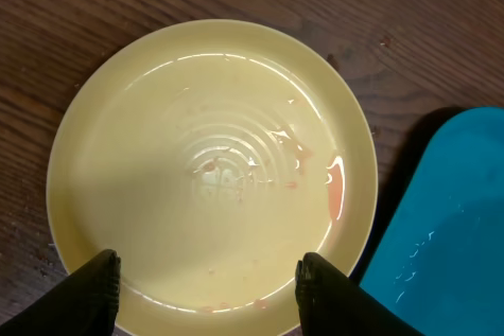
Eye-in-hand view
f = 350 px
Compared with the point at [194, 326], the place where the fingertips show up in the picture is higher.
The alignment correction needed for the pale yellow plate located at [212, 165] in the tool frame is 0.2 centimetres to the right and 3.3 centimetres down.
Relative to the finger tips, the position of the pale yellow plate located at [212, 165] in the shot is higher.
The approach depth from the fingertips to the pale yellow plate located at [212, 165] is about 11.6 centimetres.
